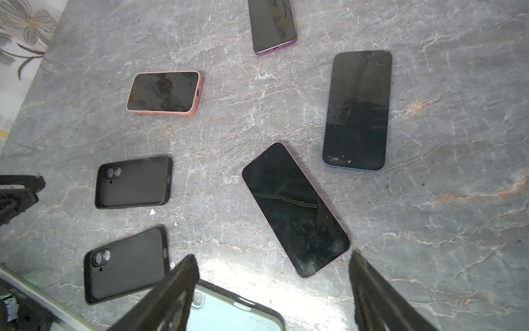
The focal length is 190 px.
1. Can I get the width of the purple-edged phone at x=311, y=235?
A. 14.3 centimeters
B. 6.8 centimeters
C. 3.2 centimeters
B
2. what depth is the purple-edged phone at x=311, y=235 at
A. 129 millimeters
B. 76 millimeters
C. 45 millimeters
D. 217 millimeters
D
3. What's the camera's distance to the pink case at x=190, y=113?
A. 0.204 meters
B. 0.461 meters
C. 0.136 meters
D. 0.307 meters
D
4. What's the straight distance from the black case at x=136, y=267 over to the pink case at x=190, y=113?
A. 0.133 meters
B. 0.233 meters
B
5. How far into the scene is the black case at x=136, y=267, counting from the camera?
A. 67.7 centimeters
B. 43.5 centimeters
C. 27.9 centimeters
C
